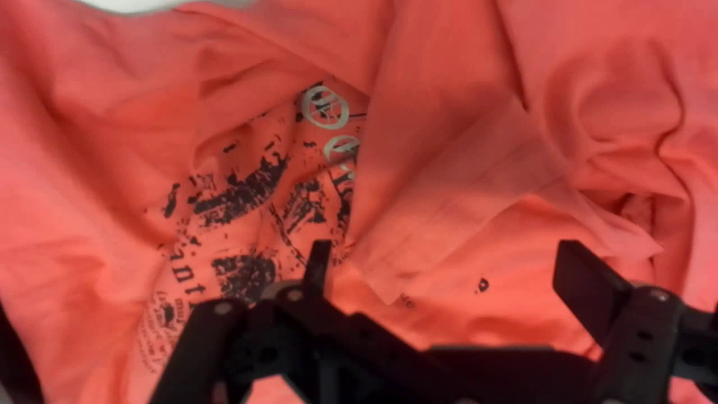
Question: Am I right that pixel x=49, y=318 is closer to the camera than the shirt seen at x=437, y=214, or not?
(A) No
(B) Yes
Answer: A

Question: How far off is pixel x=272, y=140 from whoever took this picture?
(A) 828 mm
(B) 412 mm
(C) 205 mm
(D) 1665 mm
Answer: C

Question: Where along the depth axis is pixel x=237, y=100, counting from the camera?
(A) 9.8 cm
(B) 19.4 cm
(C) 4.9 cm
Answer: B

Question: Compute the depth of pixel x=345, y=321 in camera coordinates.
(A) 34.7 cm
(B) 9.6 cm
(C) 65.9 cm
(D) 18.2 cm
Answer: B

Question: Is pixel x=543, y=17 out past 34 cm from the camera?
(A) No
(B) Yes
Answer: A

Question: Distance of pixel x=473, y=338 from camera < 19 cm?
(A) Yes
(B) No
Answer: B

